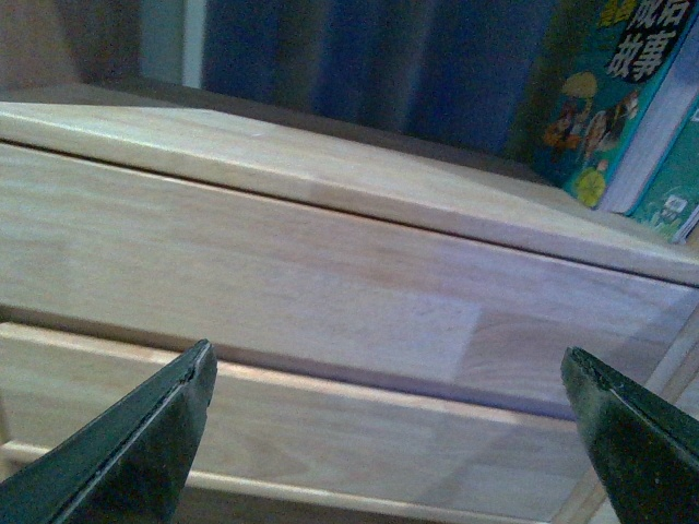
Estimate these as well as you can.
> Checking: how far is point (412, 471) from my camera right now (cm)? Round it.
about 42cm
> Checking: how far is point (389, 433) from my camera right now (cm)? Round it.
about 40cm
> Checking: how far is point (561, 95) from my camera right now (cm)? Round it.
about 52cm
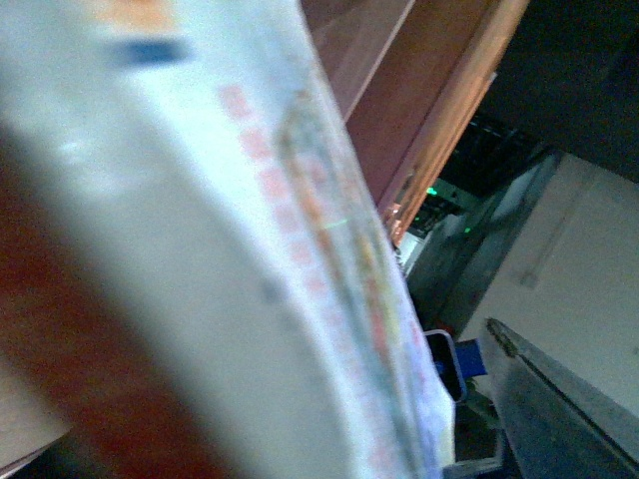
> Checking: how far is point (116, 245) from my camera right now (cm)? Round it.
about 8cm
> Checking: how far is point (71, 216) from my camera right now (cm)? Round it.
about 8cm
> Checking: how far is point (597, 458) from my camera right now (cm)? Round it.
about 6cm
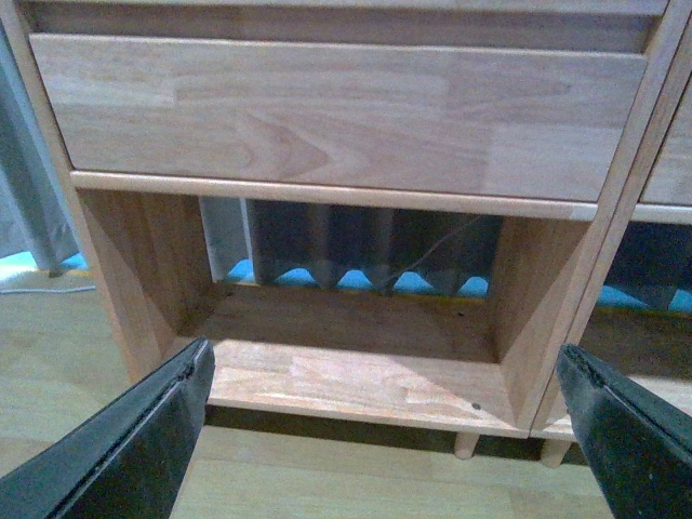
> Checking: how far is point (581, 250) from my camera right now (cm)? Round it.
about 44cm
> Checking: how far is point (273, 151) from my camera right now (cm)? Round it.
about 43cm
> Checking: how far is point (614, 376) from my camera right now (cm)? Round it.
about 9cm
